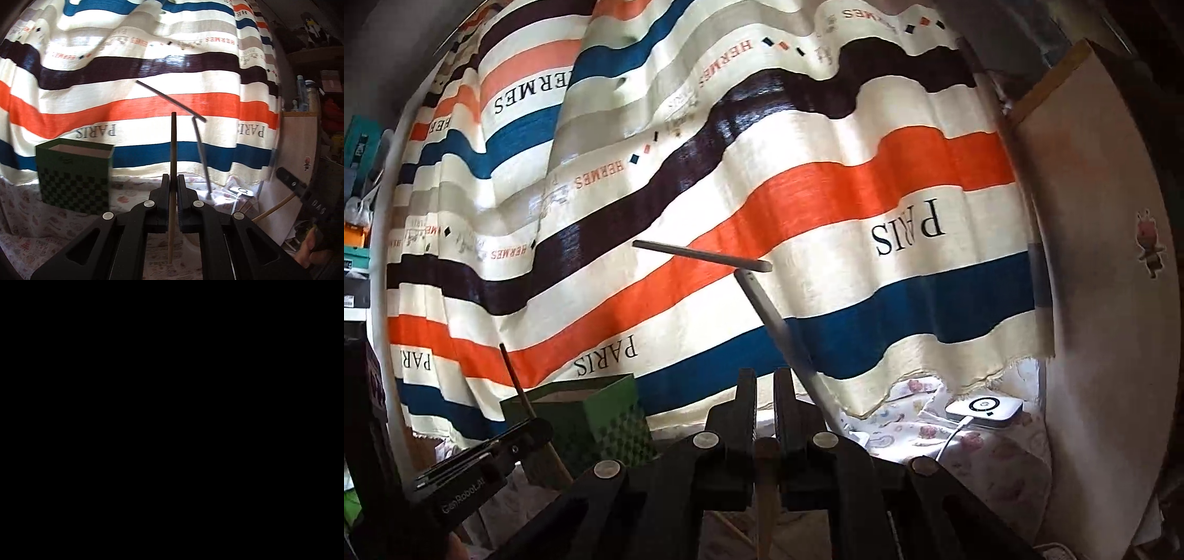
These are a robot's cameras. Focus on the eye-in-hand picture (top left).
What distance is the green checkered box near [75, 178] from the camera at? [centimeters]
19
how far is the thin brown wooden chopstick near [173, 172] from the green checkered box near [75, 178] in real life
[centimeters]
20
Can you tell how far the thin brown wooden chopstick near [173, 172] is from the camera? [centimeters]
11
What's the distance between the spot at pixel [142, 46] and the spot at pixel [251, 58]? [centimeters]
36
How far is the spot at pixel [114, 36] from me, looking through this camera? [centimeters]
21
What is the direct line distance between the spot at pixel [118, 142] and the spot at pixel [135, 103]? [centimeters]
13
